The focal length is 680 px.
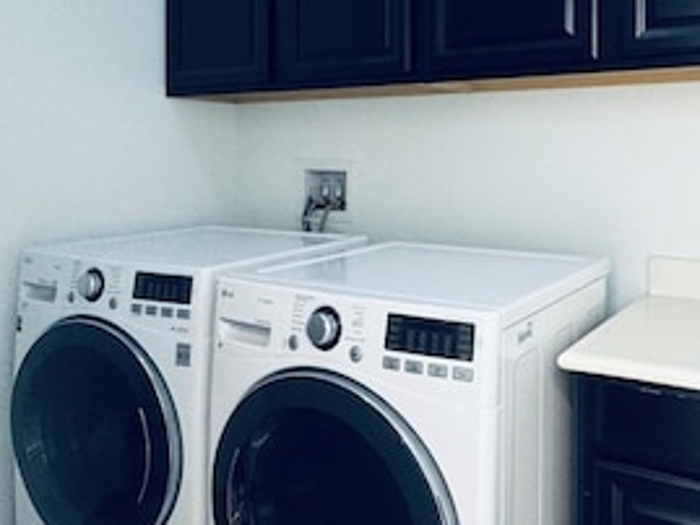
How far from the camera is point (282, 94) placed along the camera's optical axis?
2.10 meters

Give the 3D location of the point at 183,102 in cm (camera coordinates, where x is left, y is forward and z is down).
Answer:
(54, 240, -57)

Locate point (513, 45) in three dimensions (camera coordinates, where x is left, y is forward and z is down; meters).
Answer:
(-0.39, 1.48, -0.51)

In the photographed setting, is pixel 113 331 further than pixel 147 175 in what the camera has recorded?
No

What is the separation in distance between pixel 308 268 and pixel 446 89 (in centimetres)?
66

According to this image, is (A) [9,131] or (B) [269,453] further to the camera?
(A) [9,131]

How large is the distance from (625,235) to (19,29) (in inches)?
68.0

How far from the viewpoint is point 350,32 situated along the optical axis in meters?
1.78

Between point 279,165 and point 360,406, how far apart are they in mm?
1388

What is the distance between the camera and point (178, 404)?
5.30ft

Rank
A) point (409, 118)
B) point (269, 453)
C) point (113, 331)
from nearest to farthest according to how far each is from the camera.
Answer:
point (269, 453) < point (113, 331) < point (409, 118)

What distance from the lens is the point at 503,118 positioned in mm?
1870

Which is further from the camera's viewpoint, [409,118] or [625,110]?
[409,118]

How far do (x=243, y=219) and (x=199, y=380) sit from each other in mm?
1115

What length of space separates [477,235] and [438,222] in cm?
14

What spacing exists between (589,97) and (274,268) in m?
0.92

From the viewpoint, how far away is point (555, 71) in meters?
1.44

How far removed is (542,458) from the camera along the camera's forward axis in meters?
1.32

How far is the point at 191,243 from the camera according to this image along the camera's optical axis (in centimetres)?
206

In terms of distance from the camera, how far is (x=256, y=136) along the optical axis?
2.54 metres

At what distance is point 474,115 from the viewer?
6.33ft

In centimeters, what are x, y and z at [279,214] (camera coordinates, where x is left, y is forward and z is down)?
(22, 251, -19)

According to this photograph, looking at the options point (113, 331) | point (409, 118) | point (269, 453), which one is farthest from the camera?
point (409, 118)
